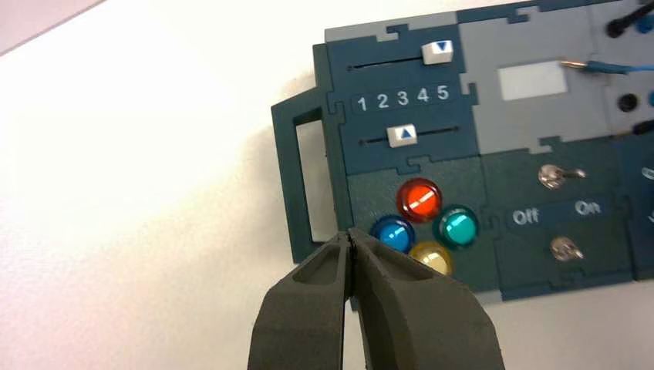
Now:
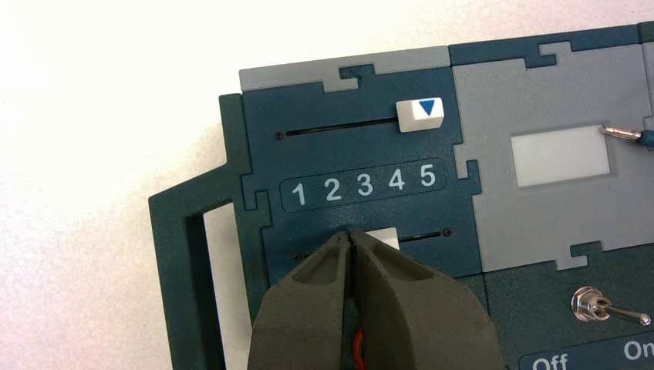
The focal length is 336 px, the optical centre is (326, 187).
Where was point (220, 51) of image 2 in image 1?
[294, 28]
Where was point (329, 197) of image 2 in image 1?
[381, 106]
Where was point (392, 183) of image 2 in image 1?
[419, 97]
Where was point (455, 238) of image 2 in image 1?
[461, 132]
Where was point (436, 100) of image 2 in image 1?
[447, 42]
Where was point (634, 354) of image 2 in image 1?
[583, 210]
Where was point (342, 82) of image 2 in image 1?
[388, 35]
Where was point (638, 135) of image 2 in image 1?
[585, 64]
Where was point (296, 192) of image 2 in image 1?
[360, 102]
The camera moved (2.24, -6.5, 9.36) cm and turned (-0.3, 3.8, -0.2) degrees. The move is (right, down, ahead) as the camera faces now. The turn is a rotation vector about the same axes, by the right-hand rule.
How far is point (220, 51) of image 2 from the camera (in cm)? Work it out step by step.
Same point in image 1: (294, 28)
Lens distortion: small
With the camera's turn undone = (294, 28) rotated by (0.3, -3.8, 0.2) degrees = (272, 24)
Shift in x = 272 - 220 = 52 px
Pixels from centre = 272 - 326 = -54 px
Depth = (focal length * move right - pixels from centre * move ahead) / shift = (336 * 2.24 - (-54) * 9.36) / 52 = (752.64 - (-505.44)) / 52 = 1258.08 / 52 = 24.2 cm
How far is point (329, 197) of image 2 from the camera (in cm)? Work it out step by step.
Same point in image 1: (381, 106)
Lens distortion: small
With the camera's turn undone = (381, 106) rotated by (0.3, -3.8, 0.2) degrees = (359, 105)
Shift in y = 105 - 197 = -92 px
Pixels from centre = 105 - 187 = -82 px
Depth = (focal length * move down - pixels from centre * move ahead) / shift = (336 * (-6.5) - (-82) * 9.36) / (-92) = (-2184 - (-767.52)) / (-92) = -1416.48 / (-92) = 15.4 cm
